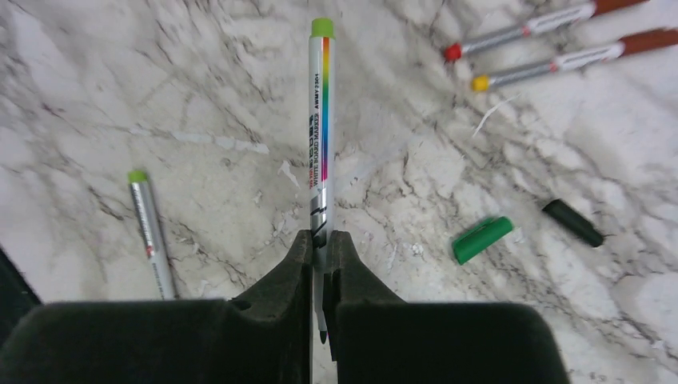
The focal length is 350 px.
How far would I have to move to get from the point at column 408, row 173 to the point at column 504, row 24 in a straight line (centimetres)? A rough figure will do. The distance is about 12 cm.
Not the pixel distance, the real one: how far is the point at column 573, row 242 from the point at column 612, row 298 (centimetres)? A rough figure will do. Approximately 5 cm.
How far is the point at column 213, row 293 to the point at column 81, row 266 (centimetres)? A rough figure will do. approx 8 cm
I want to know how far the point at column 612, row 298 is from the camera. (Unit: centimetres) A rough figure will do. That's 23 cm.
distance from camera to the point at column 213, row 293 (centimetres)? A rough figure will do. It's about 22 cm away.
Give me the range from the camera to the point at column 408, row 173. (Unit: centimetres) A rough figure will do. It's 23 cm away.
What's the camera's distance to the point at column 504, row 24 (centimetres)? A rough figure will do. The point at column 504, row 24 sits about 23 cm away.
